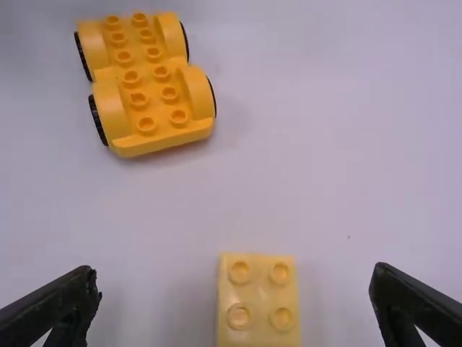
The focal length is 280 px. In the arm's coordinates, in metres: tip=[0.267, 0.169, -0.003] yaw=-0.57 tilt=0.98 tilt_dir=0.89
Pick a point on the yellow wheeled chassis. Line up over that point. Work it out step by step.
Yellow wheeled chassis: pixel (150, 88)
Spot straight below the gripper: (227, 288)
Gap right in the image: about -0.042 m
Gap up in the image: about 0.099 m
Image right, in the arm's axes = (cos(yaw), sin(yaw)) = (cos(-0.57), sin(-0.57)) = (0.842, -0.540)
Image up, in the arm's axes = (-sin(yaw), cos(yaw)) = (0.540, 0.842)
Move = gap right * image right + gap up * image up = -0.042 * (0.842, -0.540) + 0.099 * (0.540, 0.842) = (0.018, 0.106) m
New position = tip + move = (0.267, 0.169) + (0.018, 0.106) = (0.285, 0.275) m
Distance to move = sqrt(0.018^2 + 0.106^2) = 0.108 m
Lined up already (within 0.02 m)? 0.108 >= 0.02, so no
